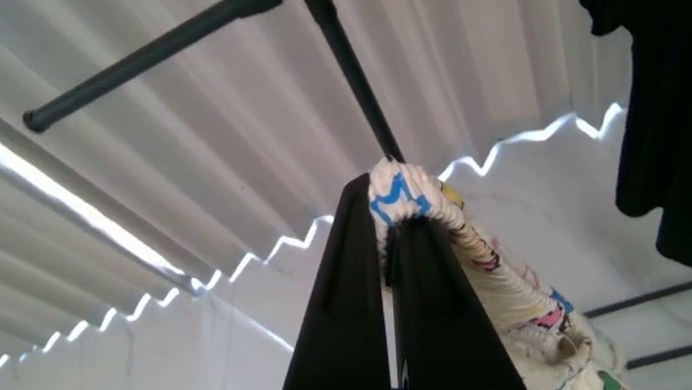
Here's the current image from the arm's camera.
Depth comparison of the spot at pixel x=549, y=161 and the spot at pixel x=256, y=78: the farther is the spot at pixel x=549, y=161.
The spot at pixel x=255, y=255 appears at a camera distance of 1.68 metres.
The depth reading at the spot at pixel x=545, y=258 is 1.23 metres.
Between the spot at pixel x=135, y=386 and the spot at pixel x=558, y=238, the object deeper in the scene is the spot at pixel x=135, y=386.
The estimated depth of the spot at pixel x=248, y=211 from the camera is 1.51 metres.
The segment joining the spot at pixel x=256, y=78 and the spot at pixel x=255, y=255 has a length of 0.79 metres.
